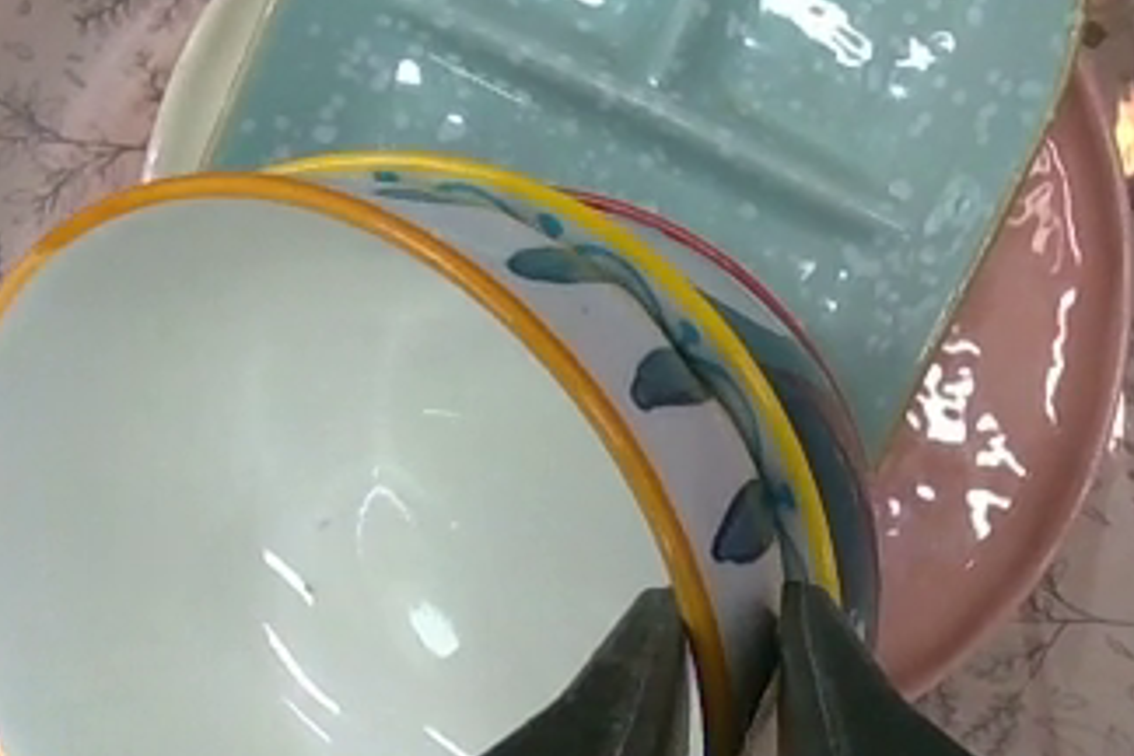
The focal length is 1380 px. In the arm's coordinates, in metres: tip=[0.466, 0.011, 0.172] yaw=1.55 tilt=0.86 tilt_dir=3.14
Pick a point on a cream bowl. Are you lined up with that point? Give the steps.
Cream bowl: at (299, 509)
Going straight down, the gripper lands at: (734, 615)
Gap right in the picture ≈ -0.064 m
Gap up in the picture ≈ 0.008 m
Picture right, in the arm's axes = (cos(yaw), sin(yaw)) = (cos(1.55), sin(1.55)) = (0.021, 1.000)
Picture up, in the arm's axes = (-sin(yaw), cos(yaw)) = (-1.000, 0.021)
Move = gap right × picture right + gap up × picture up = -0.064 × (0.021, 1.000) + 0.008 × (-1.000, 0.021) = (-0.009, -0.064) m
Goal = tip + move = (0.466, 0.011) + (-0.009, -0.064) = (0.457, -0.053) m
Distance to move = √((-0.009)² + (-0.064)²) = 0.065 m
Lined up (within 0.02 m)? 0.065 ≥ 0.02, so no
